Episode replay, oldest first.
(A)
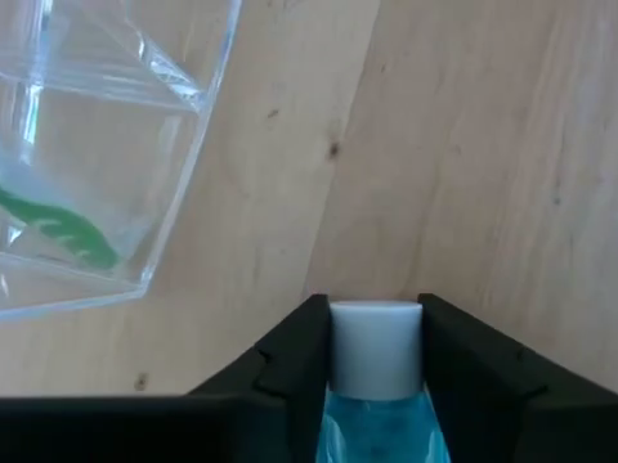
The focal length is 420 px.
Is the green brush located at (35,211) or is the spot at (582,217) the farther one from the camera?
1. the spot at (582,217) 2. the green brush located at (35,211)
2. the green brush located at (35,211)

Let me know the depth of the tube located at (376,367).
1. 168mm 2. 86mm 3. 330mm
2. 86mm

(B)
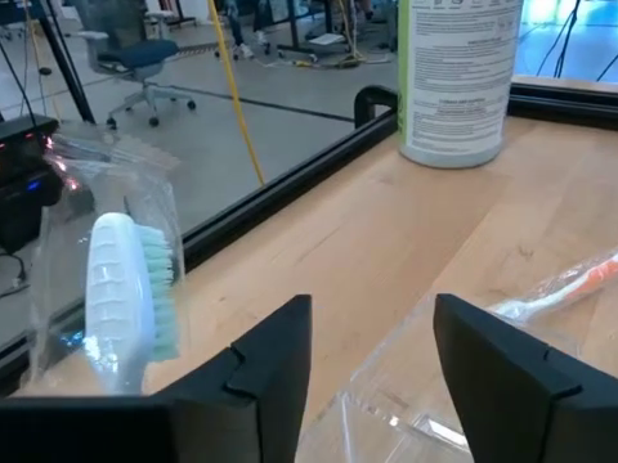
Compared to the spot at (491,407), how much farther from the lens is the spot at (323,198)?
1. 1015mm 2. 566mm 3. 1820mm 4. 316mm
4. 316mm

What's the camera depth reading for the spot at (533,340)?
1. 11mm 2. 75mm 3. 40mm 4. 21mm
2. 75mm

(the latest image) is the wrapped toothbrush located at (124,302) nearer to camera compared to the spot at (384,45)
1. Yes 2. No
1. Yes

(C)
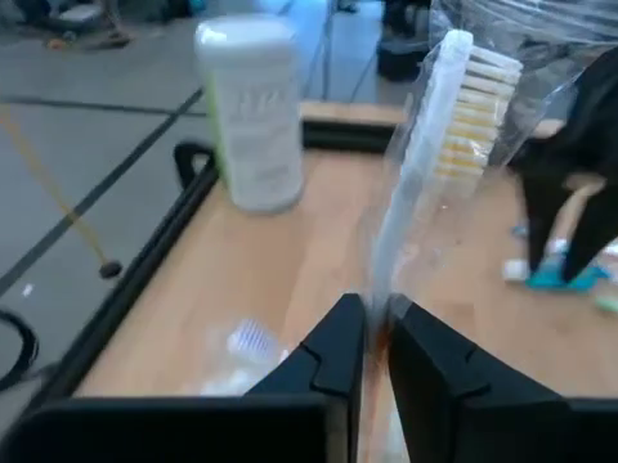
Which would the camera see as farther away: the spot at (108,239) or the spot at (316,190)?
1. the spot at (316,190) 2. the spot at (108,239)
2. the spot at (108,239)

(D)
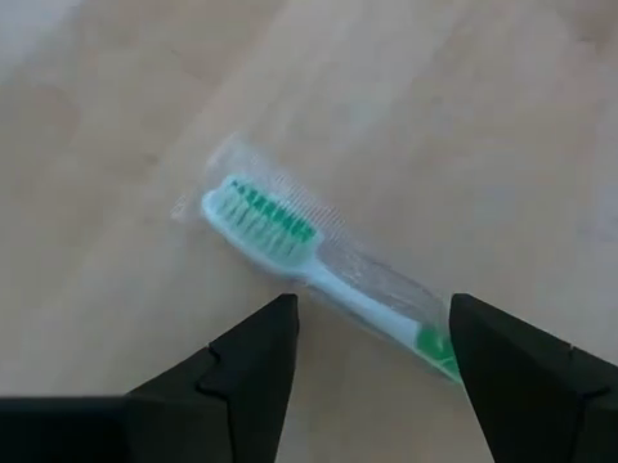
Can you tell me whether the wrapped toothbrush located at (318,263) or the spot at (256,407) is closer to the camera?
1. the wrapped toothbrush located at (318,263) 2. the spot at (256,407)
2. the spot at (256,407)

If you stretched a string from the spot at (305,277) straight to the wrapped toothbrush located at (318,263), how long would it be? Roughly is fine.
5mm

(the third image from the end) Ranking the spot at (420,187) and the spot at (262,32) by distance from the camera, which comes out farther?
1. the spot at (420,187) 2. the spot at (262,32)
2. the spot at (262,32)

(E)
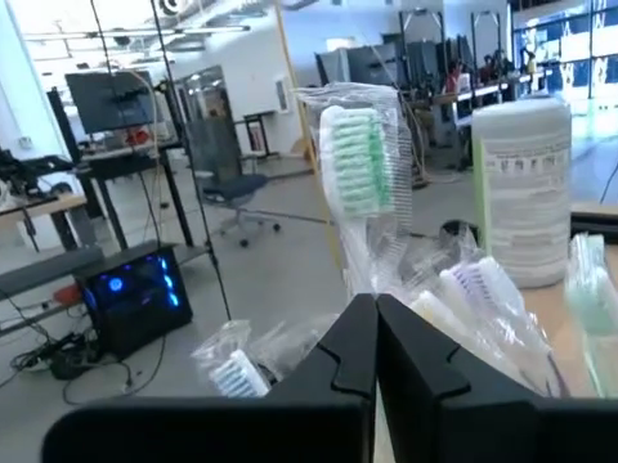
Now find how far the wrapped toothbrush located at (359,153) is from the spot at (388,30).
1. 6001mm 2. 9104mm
1. 6001mm

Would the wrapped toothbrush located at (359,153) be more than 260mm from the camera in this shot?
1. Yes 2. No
2. No

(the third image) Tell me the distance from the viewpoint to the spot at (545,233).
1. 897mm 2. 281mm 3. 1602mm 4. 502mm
2. 281mm

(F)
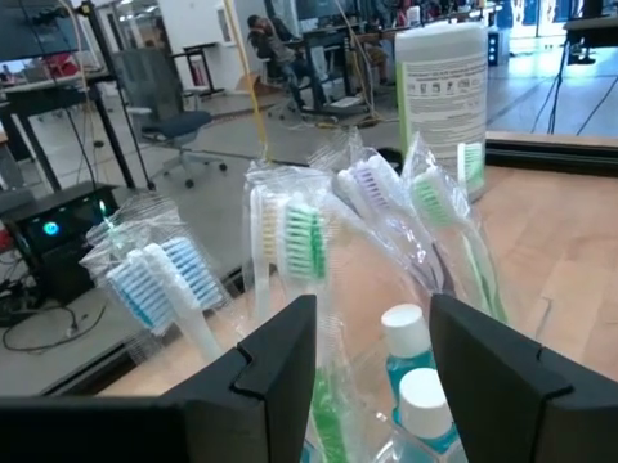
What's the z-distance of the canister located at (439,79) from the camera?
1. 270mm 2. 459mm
2. 459mm

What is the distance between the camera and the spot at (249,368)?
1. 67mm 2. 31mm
1. 67mm

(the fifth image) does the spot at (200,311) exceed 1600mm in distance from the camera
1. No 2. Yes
2. Yes

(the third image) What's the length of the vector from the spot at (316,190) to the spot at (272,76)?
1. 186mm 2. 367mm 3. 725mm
1. 186mm

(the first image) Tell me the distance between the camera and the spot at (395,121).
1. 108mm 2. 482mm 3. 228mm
1. 108mm

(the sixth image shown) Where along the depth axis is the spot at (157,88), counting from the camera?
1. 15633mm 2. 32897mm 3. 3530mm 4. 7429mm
3. 3530mm

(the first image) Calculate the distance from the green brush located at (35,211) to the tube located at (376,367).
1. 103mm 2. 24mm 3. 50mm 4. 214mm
1. 103mm

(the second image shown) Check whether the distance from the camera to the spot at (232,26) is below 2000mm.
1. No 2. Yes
1. No

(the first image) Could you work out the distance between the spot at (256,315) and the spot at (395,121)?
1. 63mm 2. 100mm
1. 63mm

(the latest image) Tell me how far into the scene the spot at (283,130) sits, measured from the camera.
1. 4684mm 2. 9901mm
1. 4684mm

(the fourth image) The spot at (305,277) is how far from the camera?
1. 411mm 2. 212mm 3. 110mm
3. 110mm

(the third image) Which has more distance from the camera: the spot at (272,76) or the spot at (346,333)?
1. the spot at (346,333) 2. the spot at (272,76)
2. the spot at (272,76)

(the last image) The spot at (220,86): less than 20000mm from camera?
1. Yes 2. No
1. Yes

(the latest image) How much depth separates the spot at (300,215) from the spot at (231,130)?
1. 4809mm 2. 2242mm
1. 4809mm

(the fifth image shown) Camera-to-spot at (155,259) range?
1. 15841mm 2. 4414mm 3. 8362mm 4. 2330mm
4. 2330mm

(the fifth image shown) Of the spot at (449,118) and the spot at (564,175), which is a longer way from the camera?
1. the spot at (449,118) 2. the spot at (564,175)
1. the spot at (449,118)

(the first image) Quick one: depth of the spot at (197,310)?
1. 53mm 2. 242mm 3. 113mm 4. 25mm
3. 113mm

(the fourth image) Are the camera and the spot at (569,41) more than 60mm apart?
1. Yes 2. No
1. Yes

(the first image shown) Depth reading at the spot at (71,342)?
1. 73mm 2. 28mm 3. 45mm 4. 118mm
4. 118mm

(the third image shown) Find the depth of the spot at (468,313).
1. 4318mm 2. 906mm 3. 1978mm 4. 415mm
4. 415mm

